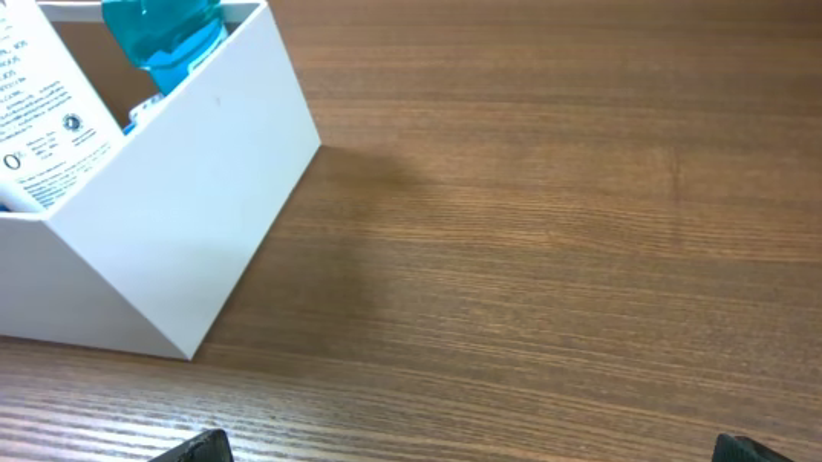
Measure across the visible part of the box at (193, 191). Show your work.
Real size ≈ 20.3 cm
Edge pixels: (38, 338), (301, 91)
Apparent size = √((301 - 38)² + (338 - 91)²) = 361 px
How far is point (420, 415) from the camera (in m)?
0.230
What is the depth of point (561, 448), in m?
0.215
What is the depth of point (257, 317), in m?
0.272
